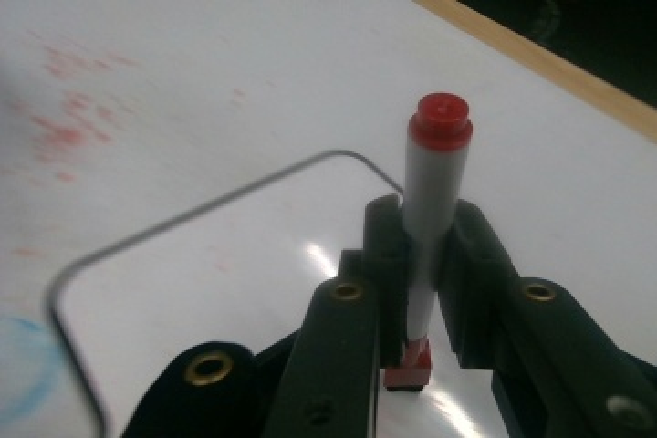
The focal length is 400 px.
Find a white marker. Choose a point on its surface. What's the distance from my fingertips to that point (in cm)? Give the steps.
Where the fingertips would meet: at (417, 249), depth: about 11.2 cm
White marker: at (438, 125), depth: about 7.0 cm
Forward = object depth - fingertip depth = 7.0 - 11.2 = -4.2 cm
Right of the fingertips: about 0.0 cm
Down from the fingertips: about -2.5 cm
Total distance = sqrt(forward^2 + right^2 + down^2) = sqrt((-4.2)^2 + 0.0^2 + (-2.5)^2) = 4.9 cm
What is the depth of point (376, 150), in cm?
24.3
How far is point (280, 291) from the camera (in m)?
0.17
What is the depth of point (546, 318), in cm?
6.6
